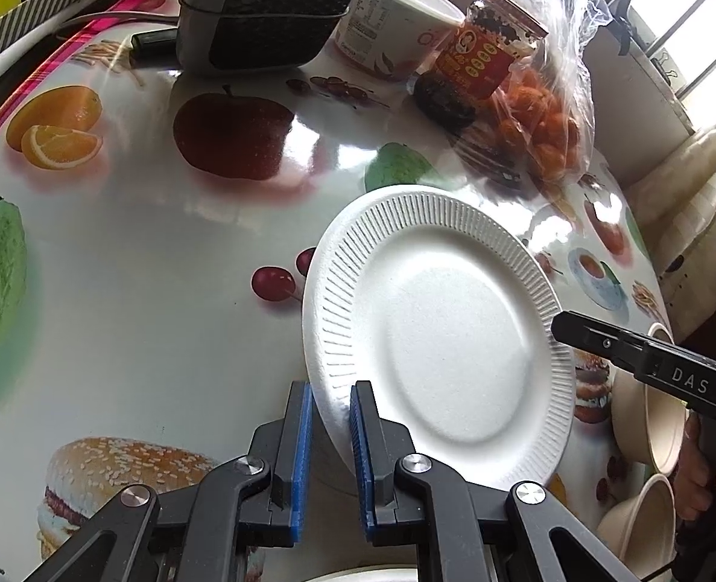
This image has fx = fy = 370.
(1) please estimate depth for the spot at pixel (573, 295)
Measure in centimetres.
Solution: 29.0 centimetres.
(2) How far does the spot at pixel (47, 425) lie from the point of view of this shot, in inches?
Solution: 3.9 inches.
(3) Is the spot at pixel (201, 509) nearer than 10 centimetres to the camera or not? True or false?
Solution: True.
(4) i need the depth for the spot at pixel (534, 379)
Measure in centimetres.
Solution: 18.8 centimetres.
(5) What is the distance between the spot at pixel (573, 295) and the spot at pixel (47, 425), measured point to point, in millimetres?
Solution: 370 millimetres.
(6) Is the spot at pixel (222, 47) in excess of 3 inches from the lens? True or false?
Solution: True.
